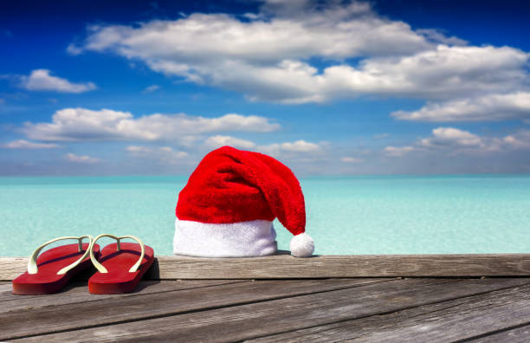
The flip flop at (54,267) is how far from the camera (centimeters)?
92.4 cm
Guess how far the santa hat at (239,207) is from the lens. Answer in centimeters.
97.1 cm
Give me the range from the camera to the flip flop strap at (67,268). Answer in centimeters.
89.1 cm
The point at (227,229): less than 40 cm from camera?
no
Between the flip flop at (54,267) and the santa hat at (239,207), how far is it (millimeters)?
353 mm
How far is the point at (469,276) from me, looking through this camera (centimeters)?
95.6 cm
